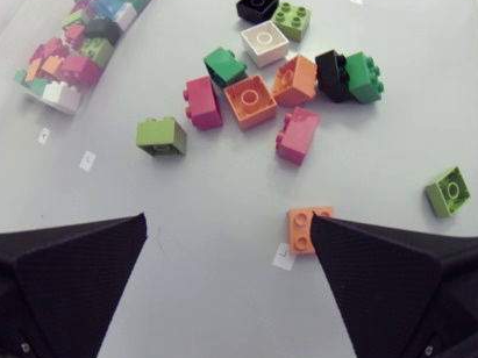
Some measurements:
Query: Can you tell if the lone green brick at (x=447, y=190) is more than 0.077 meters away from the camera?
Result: Yes.
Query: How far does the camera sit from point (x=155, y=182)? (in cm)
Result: The depth is 21.4 centimeters.
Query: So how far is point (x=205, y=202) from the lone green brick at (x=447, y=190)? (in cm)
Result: Around 19.8 centimeters, point to point.
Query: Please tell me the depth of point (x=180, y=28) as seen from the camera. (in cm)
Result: Depth: 24.4 centimeters.
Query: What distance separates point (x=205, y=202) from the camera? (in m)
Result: About 0.206 meters from the camera.
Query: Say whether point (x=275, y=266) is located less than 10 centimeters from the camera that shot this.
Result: No.
